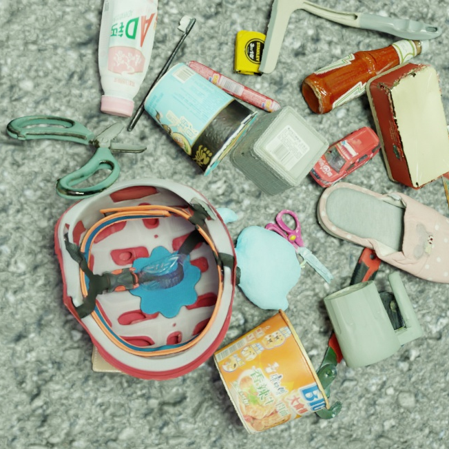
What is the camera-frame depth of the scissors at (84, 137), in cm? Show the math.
Opposite edges: (7, 125), (145, 149)
True span across the view ≈ 17.0 cm
Span in pixels = √((145 − 7)² + (149 − 125)²) = 140 px
Focal length ≈ 630 px
Distance from the camera = focal length × true span / span in pixels = 630 × 17.0 / 140 = 76.5 cm
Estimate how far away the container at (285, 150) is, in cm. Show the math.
Opposite edges: (304, 118), (249, 179)
True span across the view ≈ 11.2 cm
Span in pixels = √((304 − 249)² + (179 − 118)²) = 82 px
Distance from the camera = focal length × true span / span in pixels = 630 × 11.2 / 82 = 86.0 cm
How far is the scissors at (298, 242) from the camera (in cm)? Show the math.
Opposite edges: (274, 217), (332, 278)
True span across the view ≈ 12.2 cm
Span in pixels = √((332 − 274)² + (278 − 217)²) = 84 px
Distance from the camera = focal length × true span / span in pixels = 630 × 12.2 / 84 = 91.5 cm
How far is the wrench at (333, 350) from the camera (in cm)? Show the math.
Opposite edges: (367, 248), (321, 418)
True span across the view ≈ 26.5 cm
Span in pixels = √((367 − 321)² + (418 − 248)²) = 176 px
Distance from the camera = focal length × true span / span in pixels = 630 × 26.5 / 176 = 94.9 cm
